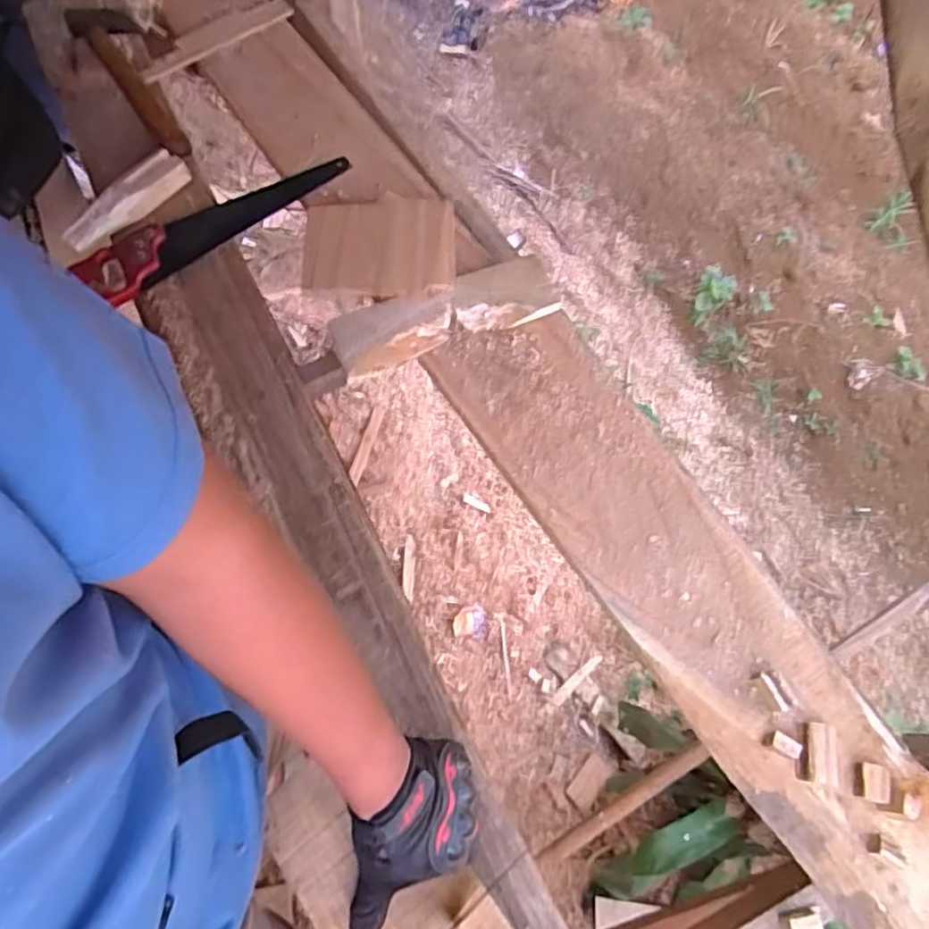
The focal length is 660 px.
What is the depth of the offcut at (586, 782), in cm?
142.4
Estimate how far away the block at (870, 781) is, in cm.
64.8
